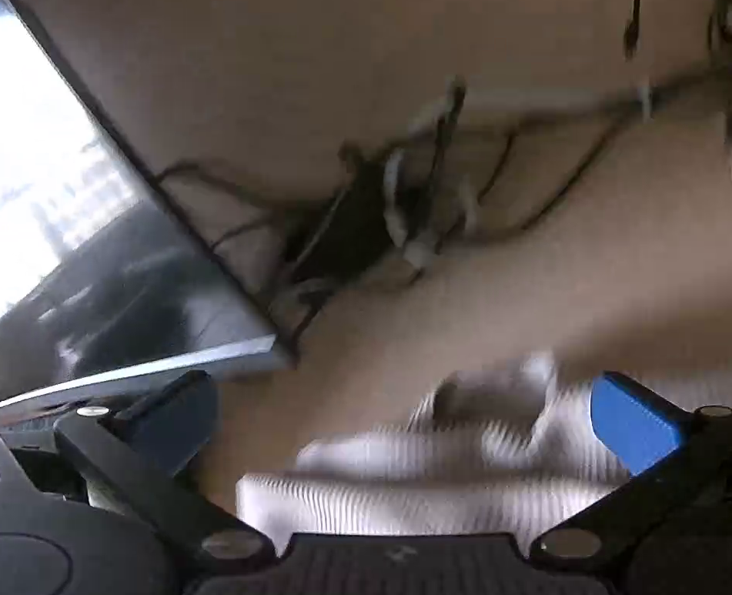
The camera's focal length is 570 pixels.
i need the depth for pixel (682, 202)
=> 27.4 centimeters
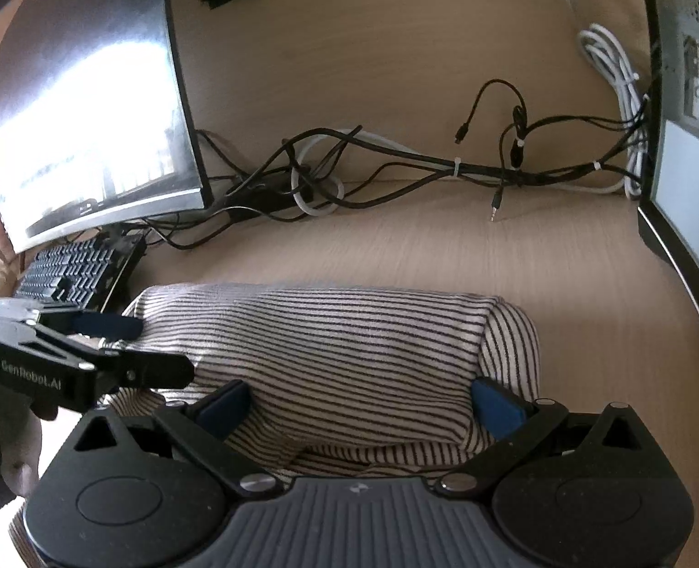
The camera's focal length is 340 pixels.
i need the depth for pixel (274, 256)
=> 33.4 centimeters
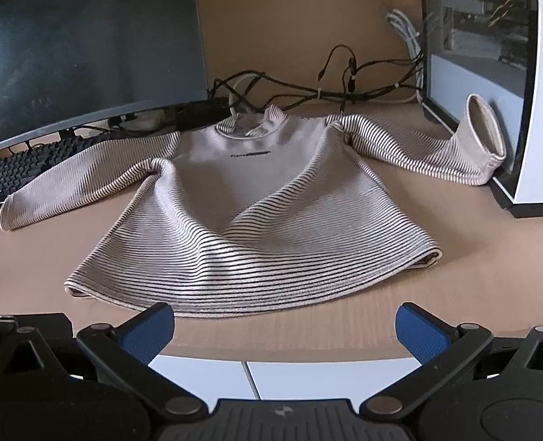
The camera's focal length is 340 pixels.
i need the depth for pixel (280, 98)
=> 66.3 centimeters
